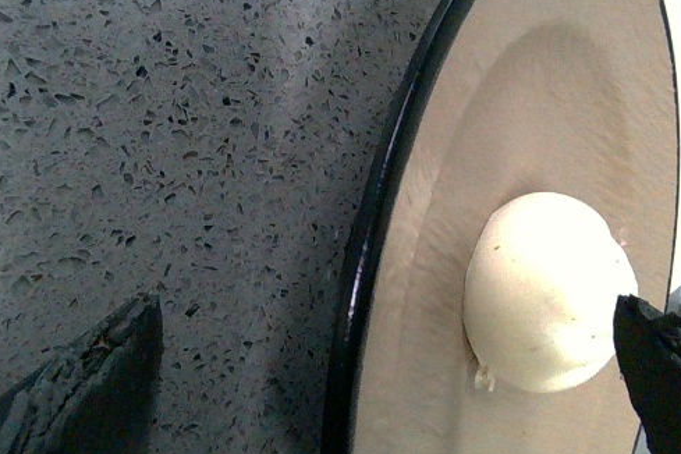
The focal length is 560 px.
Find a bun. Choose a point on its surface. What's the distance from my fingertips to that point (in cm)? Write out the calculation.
Where the fingertips would meet: at (375, 312), depth ~ 10.0 cm
Bun: at (543, 294), depth ~ 14.1 cm
Forward = object depth - fingertip depth = 14.1 - 10.0 = 4.1 cm
Right of the fingertips ~ 4.6 cm
Down from the fingertips ~ 0.5 cm
Straight-line distance = sqrt(forward**2 + right**2 + down**2) = sqrt(4.1**2 + 4.6**2 + 0.5**2) = 6.2 cm
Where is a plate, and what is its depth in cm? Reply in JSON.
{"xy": [431, 305], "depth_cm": 14.9}
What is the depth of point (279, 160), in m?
0.13
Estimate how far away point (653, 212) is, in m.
0.23
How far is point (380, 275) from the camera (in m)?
0.09
